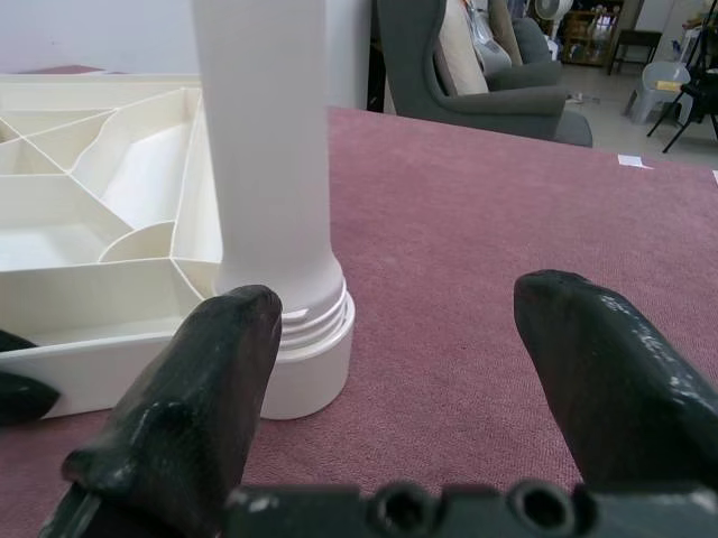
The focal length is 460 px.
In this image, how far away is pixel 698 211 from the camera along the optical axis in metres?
0.368

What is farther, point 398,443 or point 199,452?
point 398,443

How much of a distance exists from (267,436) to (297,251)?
0.071 m

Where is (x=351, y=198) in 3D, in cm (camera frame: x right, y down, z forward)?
(-0.8, -4.7, 35.7)

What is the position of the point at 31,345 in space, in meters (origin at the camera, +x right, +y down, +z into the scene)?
(-0.117, 0.031, 0.160)

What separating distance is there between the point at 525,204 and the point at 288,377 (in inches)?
10.69

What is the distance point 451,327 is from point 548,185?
23.8 cm

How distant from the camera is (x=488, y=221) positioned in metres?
0.333

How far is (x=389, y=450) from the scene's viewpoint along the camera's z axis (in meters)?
0.162

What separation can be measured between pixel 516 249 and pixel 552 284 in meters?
0.218

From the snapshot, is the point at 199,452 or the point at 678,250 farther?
the point at 678,250

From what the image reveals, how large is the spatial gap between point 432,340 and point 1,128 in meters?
0.381

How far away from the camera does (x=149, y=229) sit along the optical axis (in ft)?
0.708

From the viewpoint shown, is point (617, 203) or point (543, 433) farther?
point (617, 203)

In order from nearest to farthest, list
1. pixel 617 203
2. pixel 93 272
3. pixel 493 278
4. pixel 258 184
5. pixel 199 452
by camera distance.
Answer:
pixel 199 452
pixel 258 184
pixel 93 272
pixel 493 278
pixel 617 203

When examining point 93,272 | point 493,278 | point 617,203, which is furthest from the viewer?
point 617,203

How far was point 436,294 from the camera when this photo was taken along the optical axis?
0.249 m

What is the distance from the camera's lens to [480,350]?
21.0 centimetres

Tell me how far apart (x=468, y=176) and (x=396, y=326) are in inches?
9.25

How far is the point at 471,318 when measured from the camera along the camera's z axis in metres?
0.230

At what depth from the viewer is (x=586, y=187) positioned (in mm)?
403

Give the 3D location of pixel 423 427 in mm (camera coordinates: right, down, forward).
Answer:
(23, 63, 171)

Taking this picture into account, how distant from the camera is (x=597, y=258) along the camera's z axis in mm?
292
